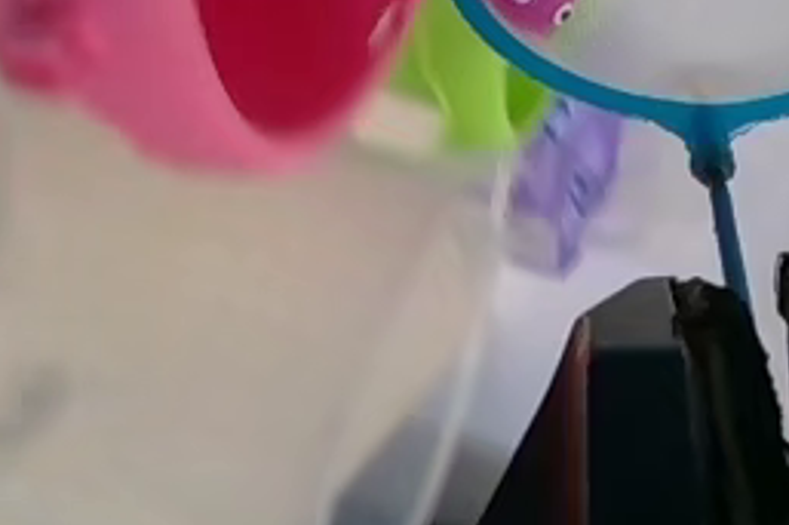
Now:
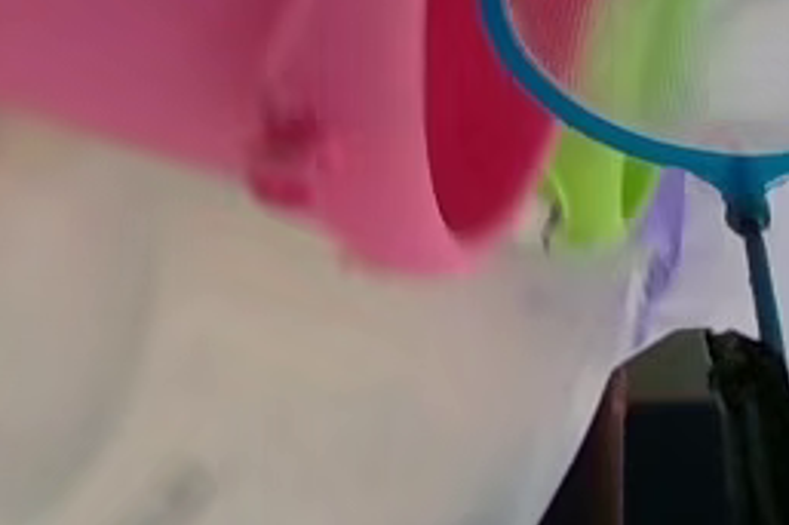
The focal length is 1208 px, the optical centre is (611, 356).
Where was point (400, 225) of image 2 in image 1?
moved
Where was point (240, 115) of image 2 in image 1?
moved
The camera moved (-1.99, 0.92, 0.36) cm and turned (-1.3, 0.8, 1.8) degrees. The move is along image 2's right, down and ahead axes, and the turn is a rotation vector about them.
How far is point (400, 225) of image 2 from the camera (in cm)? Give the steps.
Match in image 1: it moved, so can't triangulate
Depth by eye ≈ 16.3 cm
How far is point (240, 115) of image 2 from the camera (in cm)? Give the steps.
Match in image 1: it moved, so can't triangulate
Depth by eye ≈ 15.4 cm
